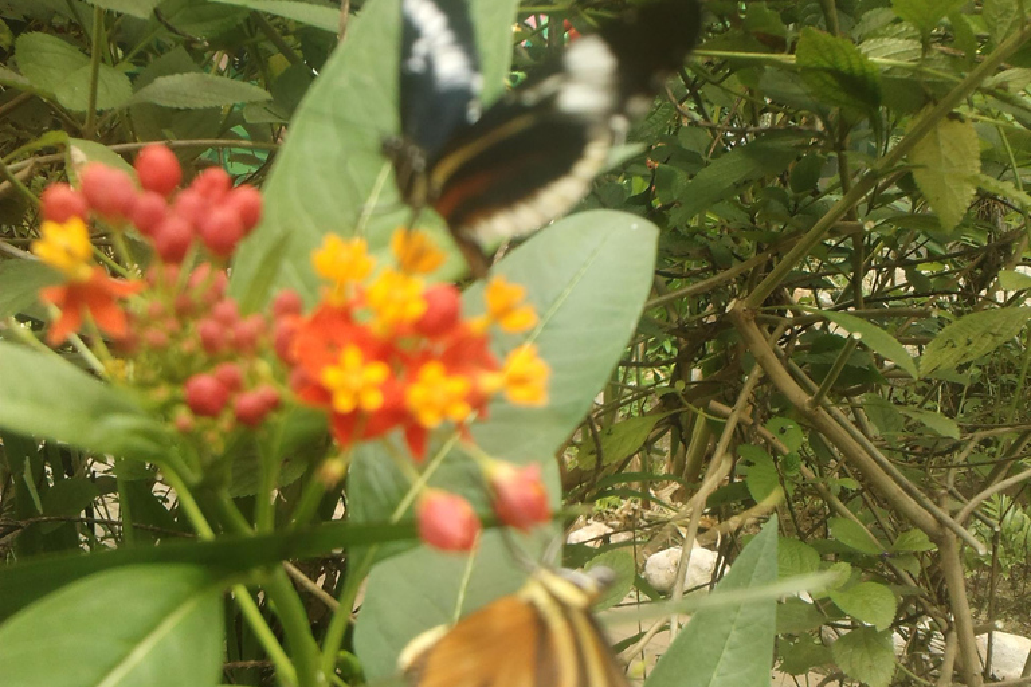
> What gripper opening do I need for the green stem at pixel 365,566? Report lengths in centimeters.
0.2 cm
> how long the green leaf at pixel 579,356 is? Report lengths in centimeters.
10.6 cm
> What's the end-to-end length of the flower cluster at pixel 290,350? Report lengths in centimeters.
9.1 cm
